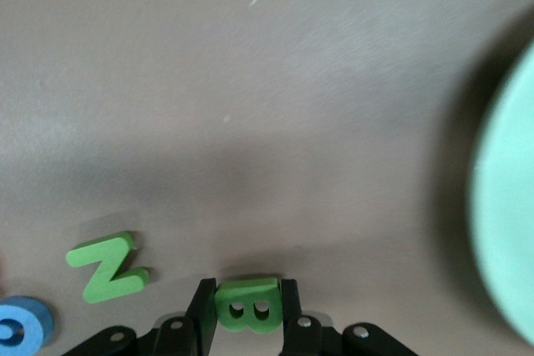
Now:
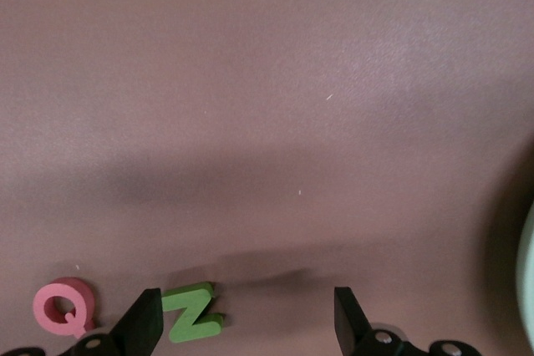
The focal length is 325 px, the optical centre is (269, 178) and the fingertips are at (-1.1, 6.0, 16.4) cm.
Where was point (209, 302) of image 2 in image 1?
[127, 253]
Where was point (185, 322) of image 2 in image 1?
[101, 279]
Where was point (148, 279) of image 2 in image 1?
[57, 232]
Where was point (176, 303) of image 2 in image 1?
[89, 257]
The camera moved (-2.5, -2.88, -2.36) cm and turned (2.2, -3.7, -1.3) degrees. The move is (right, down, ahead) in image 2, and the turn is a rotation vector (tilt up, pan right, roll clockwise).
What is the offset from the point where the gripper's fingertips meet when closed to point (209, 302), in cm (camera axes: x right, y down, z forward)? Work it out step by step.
Same point in image 1: (127, 253)
Lens distortion: small
Corrected for the turn = (127, 253) rotated by (-2.2, 3.7, 1.3) degrees = (148, 261)
Disparity in x = 148 - 209 = -61 px
Pixels from centre = 148 - 269 = -121 px
Depth = (focal length · move right - pixels from centre · move ahead) / disparity = (325 · (-2.5) - (-121) · (-2.36)) / (-61) = (-812.5 - 285.56) / (-61) = -1098.06 / (-61) = 18.0 cm
Right of the camera = (x - centre x) · depth / focal length = (209 - 269) · 18.0 / 325 = -3.3 cm
Down from the camera = (y - centre y) · depth / focal length = (302 - 178) · 18.0 / 325 = 6.9 cm
Offset = (right, down, depth) - fingertips = (-3.3, 6.9, 18.0) - (-1.1, 6.0, 16.4) = (-2.2, 0.9, 1.6) cm
Would the fingertips close on that exact spot? no
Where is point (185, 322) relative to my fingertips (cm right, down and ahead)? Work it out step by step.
Same point in image 1: (101, 279)
Lens distortion: small
Corrected for the turn = (101, 279) rotated by (-2.2, 3.7, 1.3) degrees = (123, 286)
Disparity in x = 123 - 185 = -62 px
Pixels from centre = 123 - 269 = -146 px
Depth = (focal length · move right - pixels from centre · move ahead) / disparity = (325 · (-2.5) - (-146) · (-2.36)) / (-62) = (-812.5 - 344.56) / (-62) = -1157.06 / (-62) = 18.7 cm
Right of the camera = (x - centre x) · depth / focal length = (185 - 269) · 18.7 / 325 = -4.8 cm
Down from the camera = (y - centre y) · depth / focal length = (322 - 178) · 18.7 / 325 = 8.3 cm
Offset = (right, down, depth) - fingertips = (-4.8, 8.3, 18.7) - (-1.1, 6.0, 16.4) = (-3.7, 2.3, 2.3) cm
Would the fingertips close on that exact spot? no
